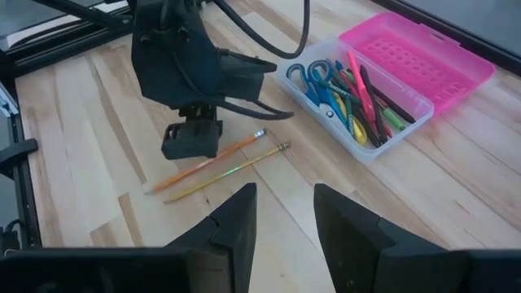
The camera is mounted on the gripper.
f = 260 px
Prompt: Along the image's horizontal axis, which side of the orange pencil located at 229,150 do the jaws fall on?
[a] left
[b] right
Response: [b]

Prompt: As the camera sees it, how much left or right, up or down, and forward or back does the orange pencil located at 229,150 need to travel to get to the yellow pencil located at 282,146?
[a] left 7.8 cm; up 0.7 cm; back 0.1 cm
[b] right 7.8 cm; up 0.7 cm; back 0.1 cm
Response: [b]

